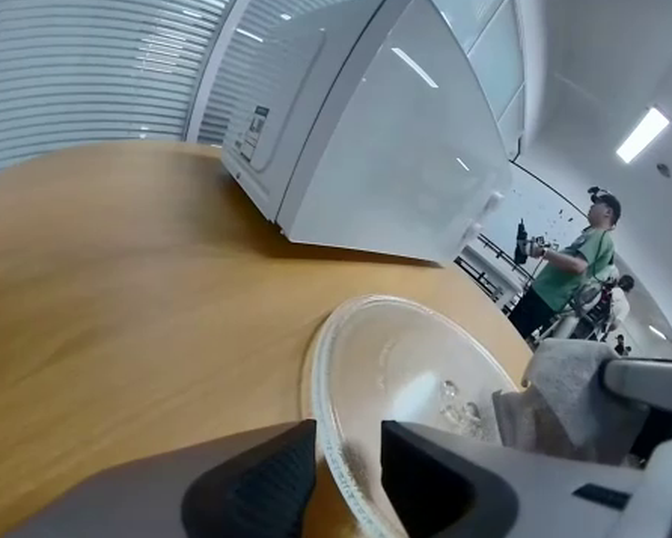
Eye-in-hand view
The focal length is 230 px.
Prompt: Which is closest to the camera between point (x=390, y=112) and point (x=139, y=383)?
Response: Point (x=139, y=383)

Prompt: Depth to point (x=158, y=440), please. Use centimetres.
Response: 6.7 cm

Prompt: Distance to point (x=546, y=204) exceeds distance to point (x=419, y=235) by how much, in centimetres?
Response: 149.8 cm

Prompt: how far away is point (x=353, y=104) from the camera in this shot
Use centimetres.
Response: 16.3 cm

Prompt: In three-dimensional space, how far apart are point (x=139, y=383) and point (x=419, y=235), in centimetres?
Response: 37.0 cm

